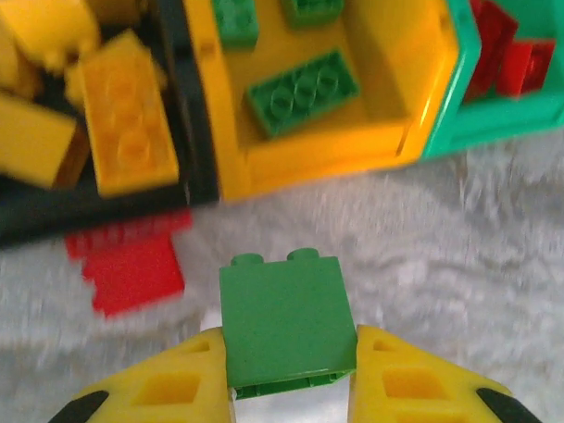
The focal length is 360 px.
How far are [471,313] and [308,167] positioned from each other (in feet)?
0.537

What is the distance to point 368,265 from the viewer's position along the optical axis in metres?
0.238

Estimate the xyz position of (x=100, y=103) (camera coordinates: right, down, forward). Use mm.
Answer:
(-79, -47, 159)

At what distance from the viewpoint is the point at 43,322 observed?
0.193m

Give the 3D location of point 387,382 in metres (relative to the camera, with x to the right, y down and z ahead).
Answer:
(0.020, 0.033, 0.068)

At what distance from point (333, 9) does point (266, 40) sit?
1.82 inches

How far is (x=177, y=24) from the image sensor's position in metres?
0.143

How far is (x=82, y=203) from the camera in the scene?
0.164 meters

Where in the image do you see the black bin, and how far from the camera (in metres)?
(94,211), 0.171 metres

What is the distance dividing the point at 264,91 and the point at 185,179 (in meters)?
0.076

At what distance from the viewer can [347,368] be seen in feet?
0.226

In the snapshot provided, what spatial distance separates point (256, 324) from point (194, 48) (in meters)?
0.112

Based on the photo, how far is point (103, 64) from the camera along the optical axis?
0.540ft

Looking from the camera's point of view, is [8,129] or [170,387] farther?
[8,129]

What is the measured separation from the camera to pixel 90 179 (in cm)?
20.3

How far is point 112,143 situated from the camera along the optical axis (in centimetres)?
15.4

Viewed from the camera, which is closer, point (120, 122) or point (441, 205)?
point (120, 122)
